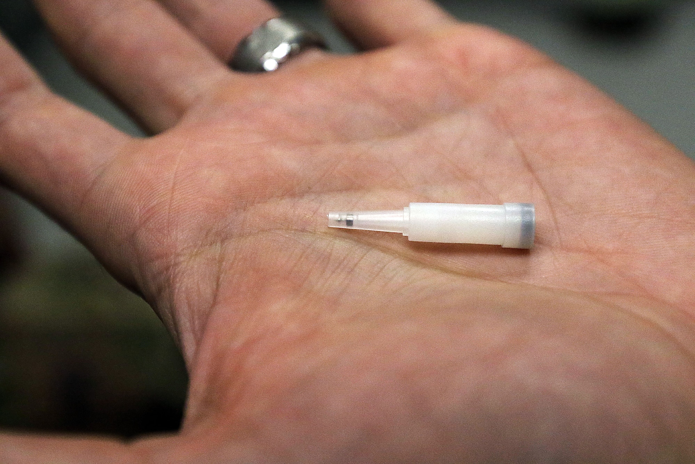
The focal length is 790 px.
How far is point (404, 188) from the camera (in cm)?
14.5
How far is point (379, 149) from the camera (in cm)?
14.9
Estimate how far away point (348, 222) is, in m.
0.136
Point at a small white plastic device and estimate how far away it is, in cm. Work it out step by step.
Location: (449, 222)
Edges: (328, 218), (535, 225)
Size in pixels = sqrt((535 - 328)**2 + (225 - 218)**2) = 207 px
Physical size ~ 3.6 cm
Distance from the camera = focal length * physical size / size in pixels = 790 * 3.6 / 207 = 13.7 cm
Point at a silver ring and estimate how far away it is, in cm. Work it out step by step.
Location: (274, 45)
Edges: (229, 62), (313, 31)
Size in pixels = sqrt((313 - 229)**2 + (62 - 31)**2) = 90 px
Physical size ~ 2.0 cm
Distance from the camera = focal length * physical size / size in pixels = 790 * 2.0 / 90 = 17.6 cm
